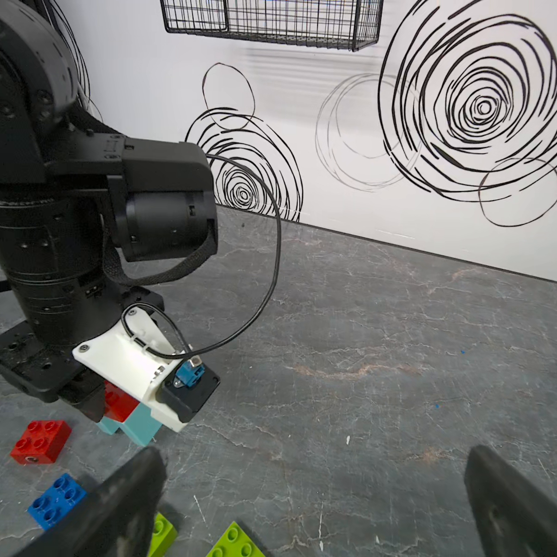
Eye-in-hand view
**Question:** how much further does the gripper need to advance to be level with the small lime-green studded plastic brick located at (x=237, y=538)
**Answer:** 7.7 centimetres

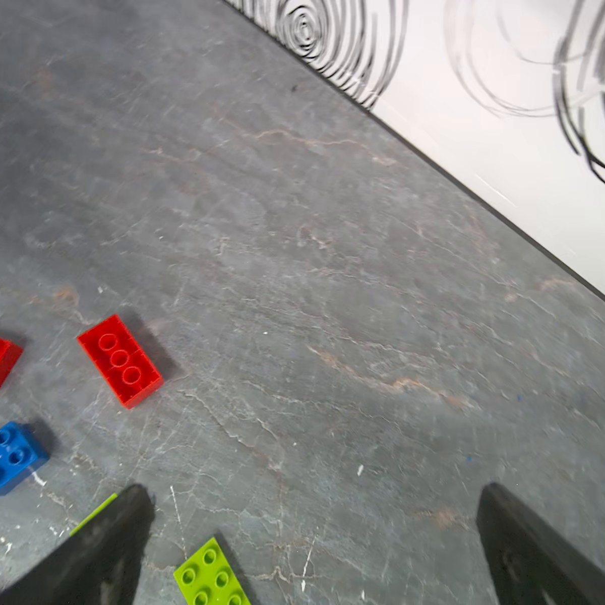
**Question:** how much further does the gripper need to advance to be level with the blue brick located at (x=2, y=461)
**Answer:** 9.2 centimetres

